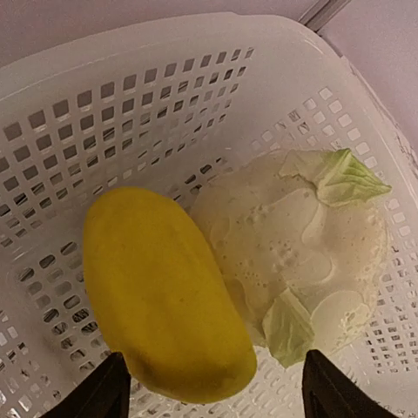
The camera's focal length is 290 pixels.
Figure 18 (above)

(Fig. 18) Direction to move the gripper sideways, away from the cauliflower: left.
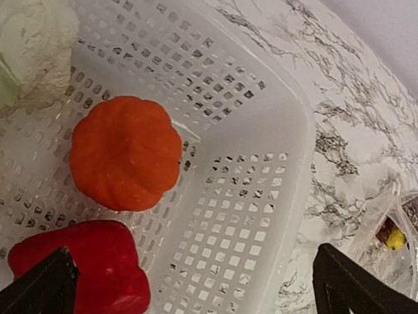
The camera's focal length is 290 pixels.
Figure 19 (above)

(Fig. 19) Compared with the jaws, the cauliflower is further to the left in the image.
